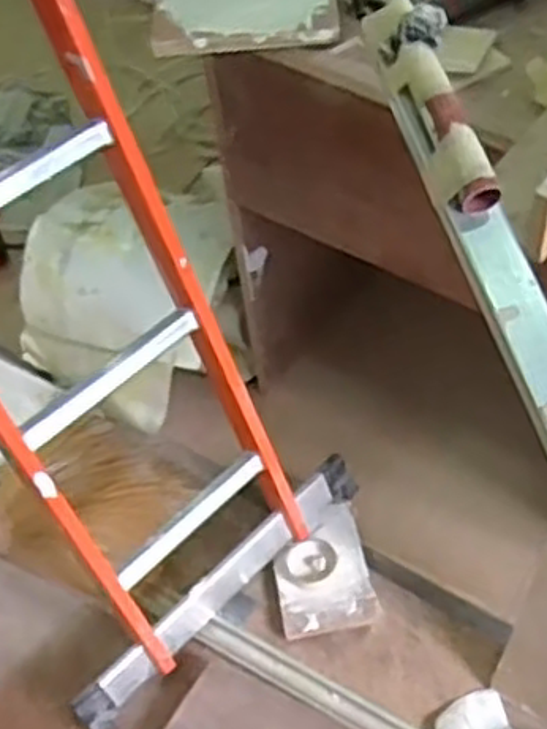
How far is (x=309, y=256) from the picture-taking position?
165.0cm

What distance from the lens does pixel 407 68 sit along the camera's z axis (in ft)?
1.958

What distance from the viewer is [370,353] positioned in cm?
170.6

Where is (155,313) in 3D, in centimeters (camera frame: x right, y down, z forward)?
(-20.7, -8.7, 175.1)

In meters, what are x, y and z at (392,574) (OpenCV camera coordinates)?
(0.203, 0.359, 1.542)

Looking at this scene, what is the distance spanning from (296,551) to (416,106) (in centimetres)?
107.4

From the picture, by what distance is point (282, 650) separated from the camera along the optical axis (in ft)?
4.771

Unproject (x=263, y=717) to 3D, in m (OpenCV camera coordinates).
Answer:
(-0.015, 0.524, 1.351)

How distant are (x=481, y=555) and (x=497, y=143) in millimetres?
897

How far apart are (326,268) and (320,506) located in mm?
418

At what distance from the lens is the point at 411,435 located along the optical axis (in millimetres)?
1735

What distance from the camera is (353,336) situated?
5.595 ft

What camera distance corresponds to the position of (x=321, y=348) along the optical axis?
1.744m

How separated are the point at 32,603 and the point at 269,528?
415 millimetres

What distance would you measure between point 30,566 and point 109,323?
1.495 ft

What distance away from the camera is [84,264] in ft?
5.969

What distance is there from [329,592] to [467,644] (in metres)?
0.241

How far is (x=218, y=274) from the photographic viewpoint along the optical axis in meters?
1.718
